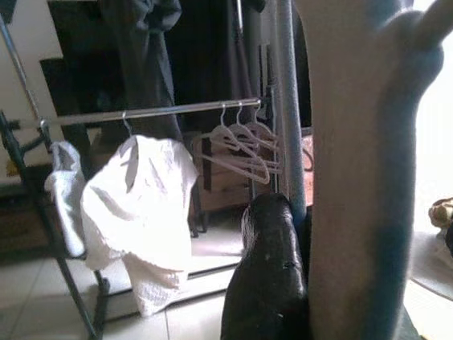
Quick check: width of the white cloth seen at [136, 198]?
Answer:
28.5 centimeters
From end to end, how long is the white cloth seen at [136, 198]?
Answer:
40.1 centimeters
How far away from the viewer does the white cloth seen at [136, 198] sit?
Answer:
85.6 centimeters
